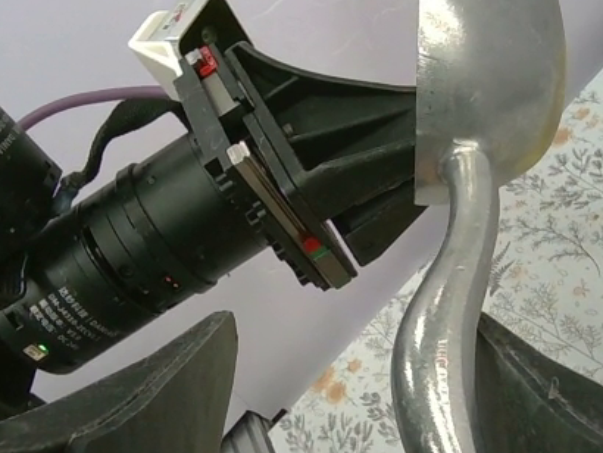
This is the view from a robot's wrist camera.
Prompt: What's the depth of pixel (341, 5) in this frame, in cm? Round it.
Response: about 62 centimetres

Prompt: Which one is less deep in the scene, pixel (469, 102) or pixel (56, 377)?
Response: pixel (469, 102)

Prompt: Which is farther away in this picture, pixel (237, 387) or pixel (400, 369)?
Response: pixel (237, 387)

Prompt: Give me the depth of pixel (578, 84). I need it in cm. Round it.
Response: about 74 centimetres

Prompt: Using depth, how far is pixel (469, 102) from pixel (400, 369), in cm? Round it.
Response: about 7 centimetres

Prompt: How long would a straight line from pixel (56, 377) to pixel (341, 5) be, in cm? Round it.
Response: about 51 centimetres

